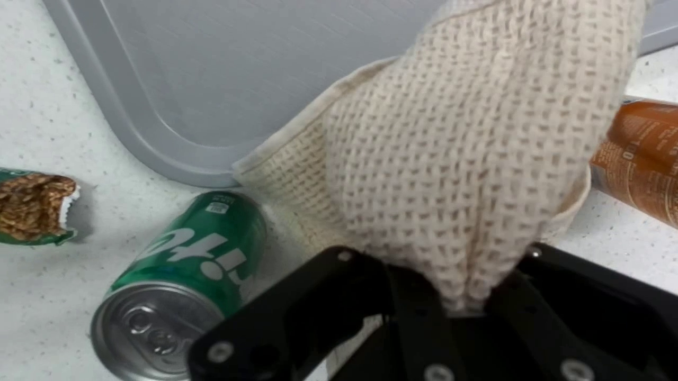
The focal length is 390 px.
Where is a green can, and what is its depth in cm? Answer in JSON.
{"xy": [196, 254], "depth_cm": 16.6}
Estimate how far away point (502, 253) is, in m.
0.103
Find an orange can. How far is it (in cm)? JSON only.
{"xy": [643, 159], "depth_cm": 18.4}
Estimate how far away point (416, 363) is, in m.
0.072
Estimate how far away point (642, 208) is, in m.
0.195
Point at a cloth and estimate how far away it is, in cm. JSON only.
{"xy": [455, 148], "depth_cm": 10.7}
